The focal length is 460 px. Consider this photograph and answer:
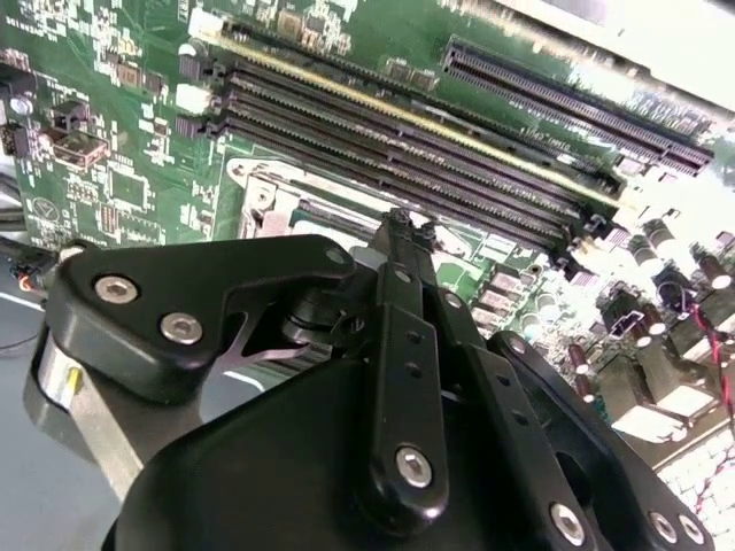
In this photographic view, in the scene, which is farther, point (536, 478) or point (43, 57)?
point (43, 57)

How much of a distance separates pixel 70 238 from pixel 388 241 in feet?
0.548

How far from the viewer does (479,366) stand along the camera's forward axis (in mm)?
93

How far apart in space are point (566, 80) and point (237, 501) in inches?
5.72

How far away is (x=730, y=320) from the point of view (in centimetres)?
16.9

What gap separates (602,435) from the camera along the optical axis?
0.311 feet

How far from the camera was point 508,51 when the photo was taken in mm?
139

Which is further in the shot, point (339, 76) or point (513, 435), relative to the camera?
point (339, 76)

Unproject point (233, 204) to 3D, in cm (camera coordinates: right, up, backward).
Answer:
(-5.5, 2.8, -18.9)

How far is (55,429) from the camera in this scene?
79 millimetres

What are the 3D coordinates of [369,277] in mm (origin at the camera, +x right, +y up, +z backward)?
(1, -1, -119)

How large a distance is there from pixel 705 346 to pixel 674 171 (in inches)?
3.01

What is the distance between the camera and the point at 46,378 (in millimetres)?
75

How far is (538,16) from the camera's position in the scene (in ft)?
0.241

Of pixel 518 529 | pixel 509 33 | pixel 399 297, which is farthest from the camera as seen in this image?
pixel 509 33

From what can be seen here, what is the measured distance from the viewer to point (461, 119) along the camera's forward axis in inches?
6.07

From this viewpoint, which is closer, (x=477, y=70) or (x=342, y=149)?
(x=477, y=70)

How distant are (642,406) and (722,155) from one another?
3.96 inches

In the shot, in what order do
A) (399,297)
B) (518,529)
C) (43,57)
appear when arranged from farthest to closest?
(43,57), (399,297), (518,529)

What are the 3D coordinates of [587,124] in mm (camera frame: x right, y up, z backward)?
(69, 46, -140)

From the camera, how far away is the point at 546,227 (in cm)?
17.0

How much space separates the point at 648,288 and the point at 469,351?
4.97 inches

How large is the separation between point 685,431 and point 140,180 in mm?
250
